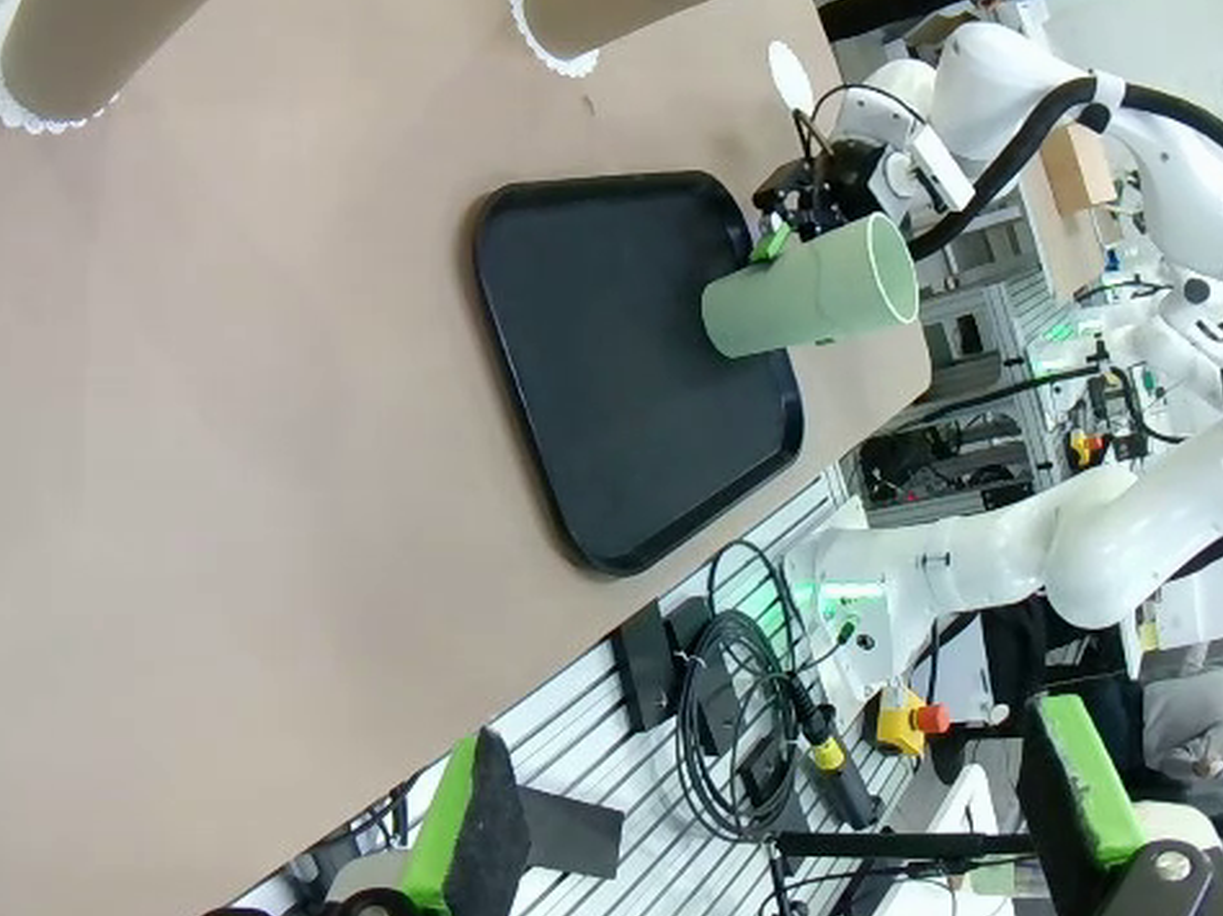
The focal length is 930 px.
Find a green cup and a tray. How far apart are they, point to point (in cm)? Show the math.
Green cup: at (847, 282), depth ≈ 67.8 cm
Tray: at (651, 429), depth ≈ 66.6 cm
Gap across the image ≈ 18.1 cm
Depth gap = 67.8 - 66.6 = 1.2 cm
Total distance = sqrt(gap across the image^2 + depth gap^2) = sqrt(18.1^2 + 1.2^2) = 18.1 cm
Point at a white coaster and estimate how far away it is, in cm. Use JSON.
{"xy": [576, 68], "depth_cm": 67.3}
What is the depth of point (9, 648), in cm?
29.1
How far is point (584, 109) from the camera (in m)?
0.671
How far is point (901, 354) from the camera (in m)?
1.112
